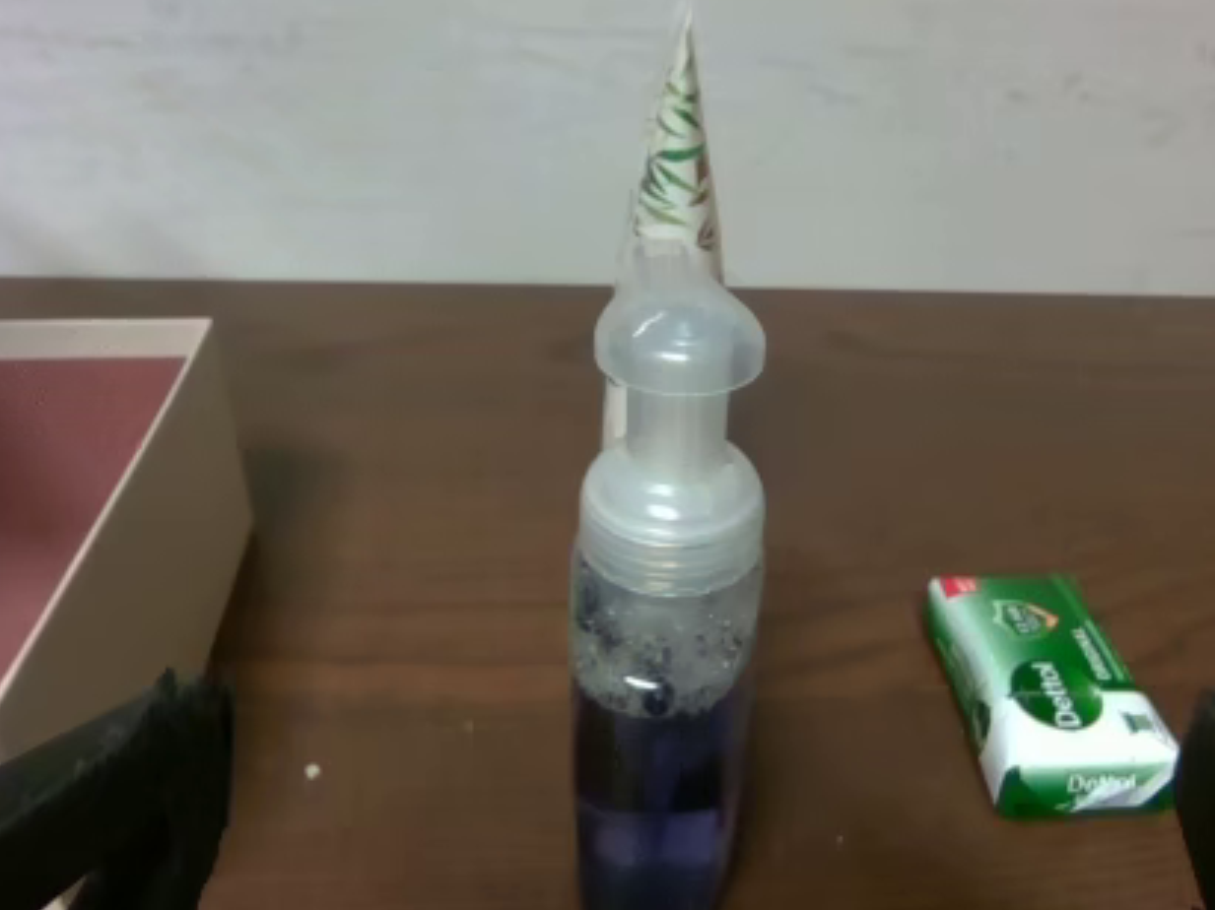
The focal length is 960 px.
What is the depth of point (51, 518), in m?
0.363
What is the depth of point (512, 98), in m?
0.549
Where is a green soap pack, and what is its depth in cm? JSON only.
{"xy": [1074, 743], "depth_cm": 28.1}
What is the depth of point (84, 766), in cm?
7.4
